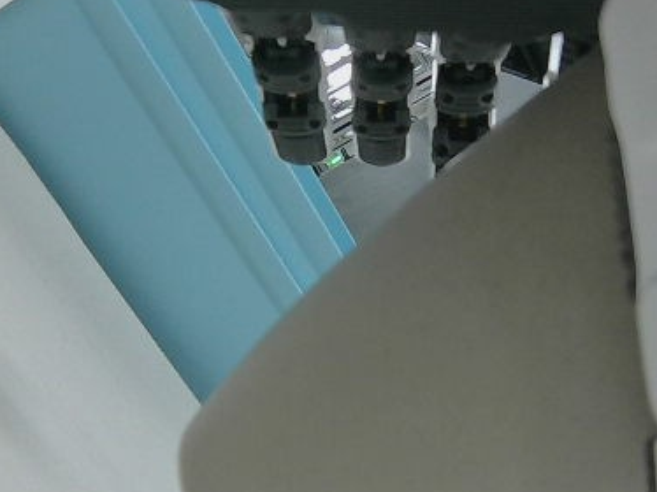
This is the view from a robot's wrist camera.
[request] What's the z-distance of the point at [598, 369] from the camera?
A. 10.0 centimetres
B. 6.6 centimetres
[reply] A. 10.0 centimetres
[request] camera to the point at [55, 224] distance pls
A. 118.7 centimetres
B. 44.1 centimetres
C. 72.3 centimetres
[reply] B. 44.1 centimetres
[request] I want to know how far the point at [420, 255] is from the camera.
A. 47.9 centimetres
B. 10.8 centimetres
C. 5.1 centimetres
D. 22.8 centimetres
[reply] B. 10.8 centimetres
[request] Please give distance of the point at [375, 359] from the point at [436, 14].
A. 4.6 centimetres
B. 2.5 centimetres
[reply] A. 4.6 centimetres
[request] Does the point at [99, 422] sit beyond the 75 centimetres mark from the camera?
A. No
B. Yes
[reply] A. No
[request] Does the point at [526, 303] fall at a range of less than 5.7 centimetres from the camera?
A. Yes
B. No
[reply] B. No
